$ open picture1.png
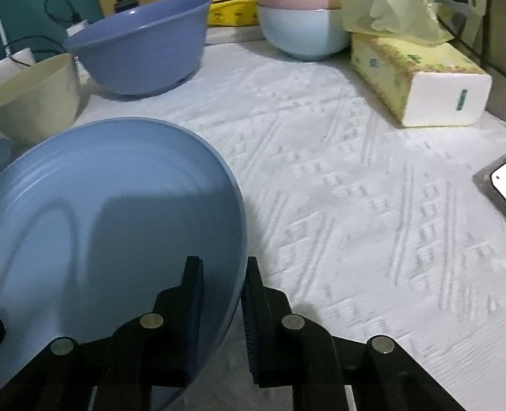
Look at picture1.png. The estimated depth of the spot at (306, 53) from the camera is 28.5 cm.
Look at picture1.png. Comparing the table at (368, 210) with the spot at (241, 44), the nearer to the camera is the table at (368, 210).
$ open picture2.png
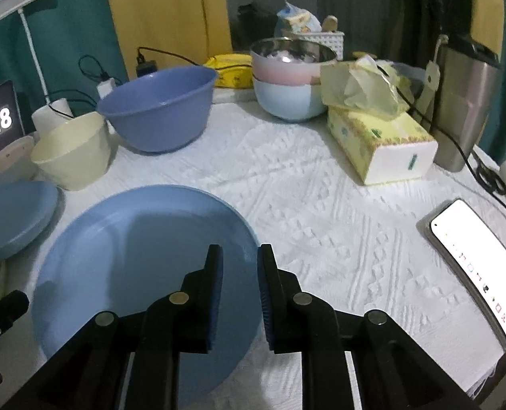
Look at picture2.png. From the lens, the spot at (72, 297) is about 15.8 cm away.
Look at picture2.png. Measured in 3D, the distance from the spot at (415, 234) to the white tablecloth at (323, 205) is 9.4 cm.
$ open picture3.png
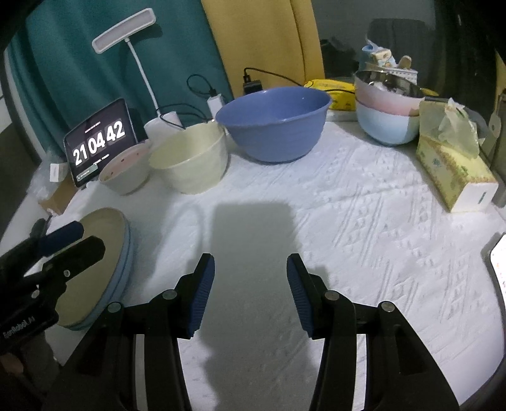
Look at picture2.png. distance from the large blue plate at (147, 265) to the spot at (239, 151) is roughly 17.7 cm
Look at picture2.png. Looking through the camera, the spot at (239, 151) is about 29.8 cm away.
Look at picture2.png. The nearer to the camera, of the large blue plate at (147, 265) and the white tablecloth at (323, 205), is the large blue plate.
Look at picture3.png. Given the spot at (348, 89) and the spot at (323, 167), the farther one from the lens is the spot at (348, 89).
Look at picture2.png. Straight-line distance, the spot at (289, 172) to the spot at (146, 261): 16.8 cm.
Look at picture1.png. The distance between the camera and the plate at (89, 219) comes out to 15.5 cm.
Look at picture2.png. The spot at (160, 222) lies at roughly 21.1 cm from the camera.
